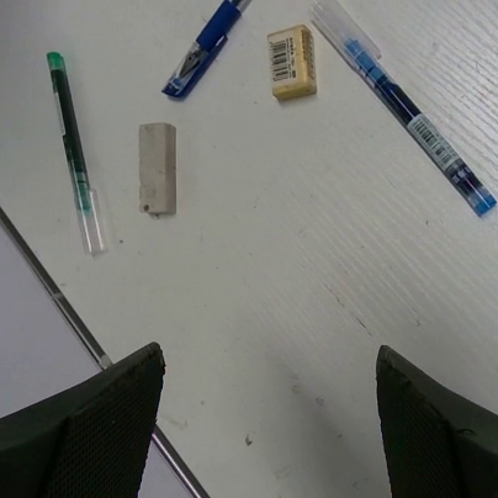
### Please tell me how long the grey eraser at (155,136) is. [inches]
2.2 inches

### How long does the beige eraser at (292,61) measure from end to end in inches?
1.4 inches

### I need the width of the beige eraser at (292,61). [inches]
0.9 inches

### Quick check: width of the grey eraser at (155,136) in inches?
0.9 inches

